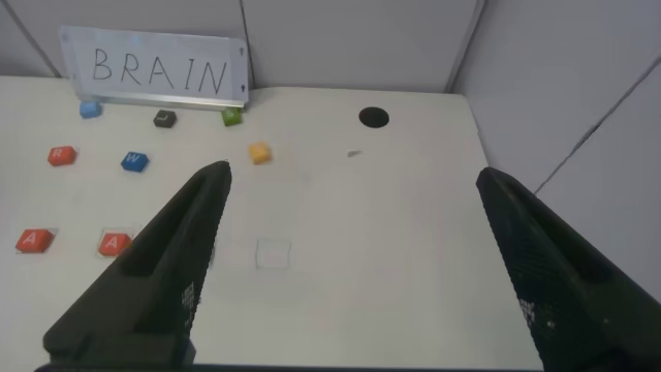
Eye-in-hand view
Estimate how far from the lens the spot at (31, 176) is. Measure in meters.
around 0.548 m
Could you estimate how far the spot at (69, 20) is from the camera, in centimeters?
around 59.3 cm
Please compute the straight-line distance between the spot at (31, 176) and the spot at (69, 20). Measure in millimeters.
around 286 mm
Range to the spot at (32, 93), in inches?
around 26.1 in
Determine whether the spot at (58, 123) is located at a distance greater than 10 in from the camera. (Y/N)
Y
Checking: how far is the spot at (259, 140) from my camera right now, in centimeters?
around 61.0 cm
